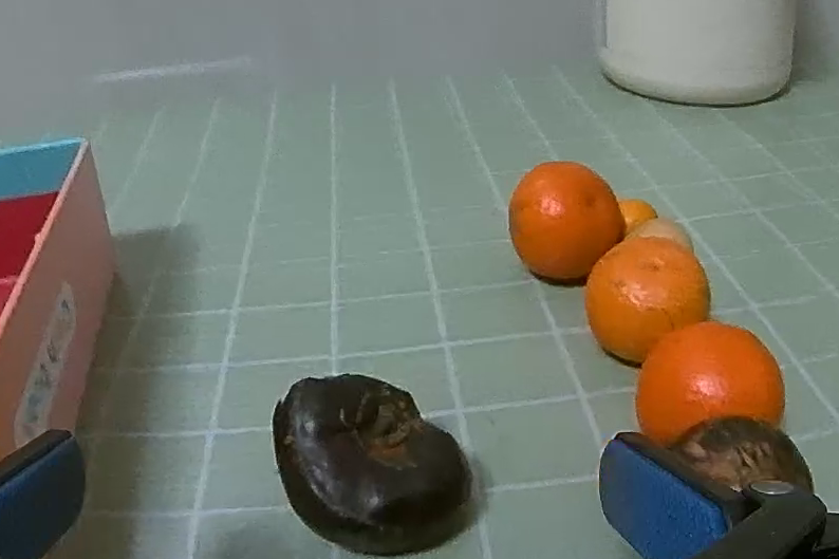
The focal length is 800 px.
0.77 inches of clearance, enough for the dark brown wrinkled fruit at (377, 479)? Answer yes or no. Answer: no
